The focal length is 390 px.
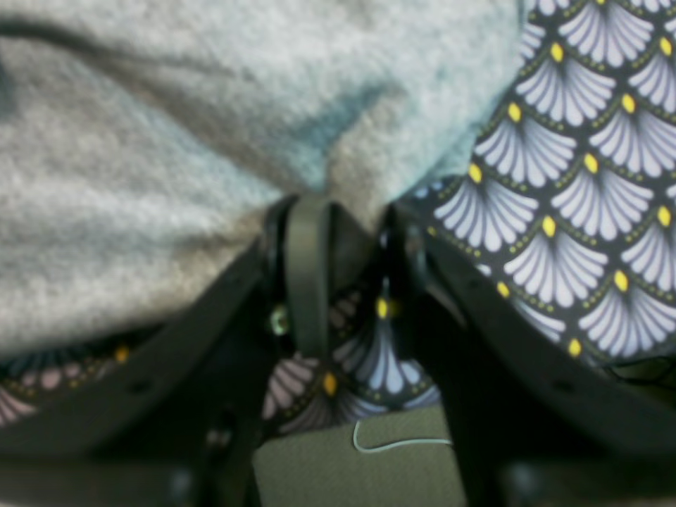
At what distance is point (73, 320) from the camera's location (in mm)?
118

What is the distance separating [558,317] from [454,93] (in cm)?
8.8

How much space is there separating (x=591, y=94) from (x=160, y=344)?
17.2 centimetres

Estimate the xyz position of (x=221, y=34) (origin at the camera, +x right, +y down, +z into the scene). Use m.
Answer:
(-0.033, -0.063, 0.113)

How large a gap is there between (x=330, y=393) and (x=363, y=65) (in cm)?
10.5

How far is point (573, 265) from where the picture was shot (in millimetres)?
140

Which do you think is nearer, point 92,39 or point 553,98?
point 92,39

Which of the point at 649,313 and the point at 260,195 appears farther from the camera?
the point at 649,313

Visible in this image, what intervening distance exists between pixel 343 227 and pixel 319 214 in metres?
0.01

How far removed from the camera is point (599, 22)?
14.9 cm

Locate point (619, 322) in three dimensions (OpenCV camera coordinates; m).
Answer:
(0.105, 0.026, 0.138)

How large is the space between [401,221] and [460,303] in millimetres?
30

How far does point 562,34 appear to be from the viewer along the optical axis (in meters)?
0.15

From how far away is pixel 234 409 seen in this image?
0.258 ft

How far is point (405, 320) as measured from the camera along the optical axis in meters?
0.10

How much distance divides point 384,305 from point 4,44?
137 mm

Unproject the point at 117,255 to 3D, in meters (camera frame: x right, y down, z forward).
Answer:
(-0.065, 0.001, 0.118)

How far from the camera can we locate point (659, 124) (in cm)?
14.7

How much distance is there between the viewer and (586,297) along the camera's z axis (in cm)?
13.8

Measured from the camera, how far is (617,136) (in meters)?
0.15
